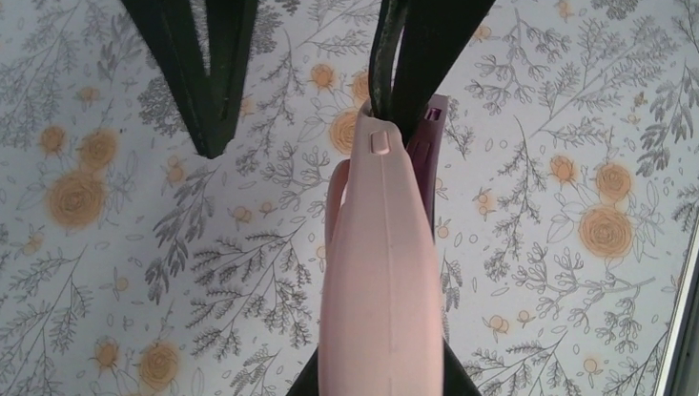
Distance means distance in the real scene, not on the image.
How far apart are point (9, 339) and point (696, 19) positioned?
59.3 centimetres

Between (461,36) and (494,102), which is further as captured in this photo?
(494,102)

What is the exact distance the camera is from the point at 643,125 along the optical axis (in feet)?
1.03

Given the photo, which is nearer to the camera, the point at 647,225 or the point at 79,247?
the point at 647,225

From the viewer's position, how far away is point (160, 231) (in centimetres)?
31.6

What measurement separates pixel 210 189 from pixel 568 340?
28.4 centimetres

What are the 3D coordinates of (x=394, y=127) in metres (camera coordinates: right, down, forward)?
(0.010, -0.016, 0.093)

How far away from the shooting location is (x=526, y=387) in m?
0.28

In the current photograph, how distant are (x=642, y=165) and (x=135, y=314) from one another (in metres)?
0.40

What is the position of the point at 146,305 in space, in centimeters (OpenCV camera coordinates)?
(-14.6, 7.8, 30.4)

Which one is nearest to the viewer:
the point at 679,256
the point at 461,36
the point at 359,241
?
the point at 359,241

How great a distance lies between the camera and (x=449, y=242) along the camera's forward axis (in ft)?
0.99

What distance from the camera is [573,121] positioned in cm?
31.7

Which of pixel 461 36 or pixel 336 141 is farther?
pixel 336 141

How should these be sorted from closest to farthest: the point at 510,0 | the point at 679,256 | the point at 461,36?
the point at 461,36, the point at 679,256, the point at 510,0

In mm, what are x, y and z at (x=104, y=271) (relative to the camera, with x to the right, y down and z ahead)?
(-180, 54, 312)

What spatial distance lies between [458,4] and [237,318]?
0.27m

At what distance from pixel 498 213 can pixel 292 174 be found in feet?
0.52

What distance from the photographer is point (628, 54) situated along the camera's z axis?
32.7 cm

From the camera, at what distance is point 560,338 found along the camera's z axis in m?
0.28

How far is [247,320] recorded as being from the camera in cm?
29.7

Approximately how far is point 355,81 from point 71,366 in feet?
0.96

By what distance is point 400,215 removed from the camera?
69mm
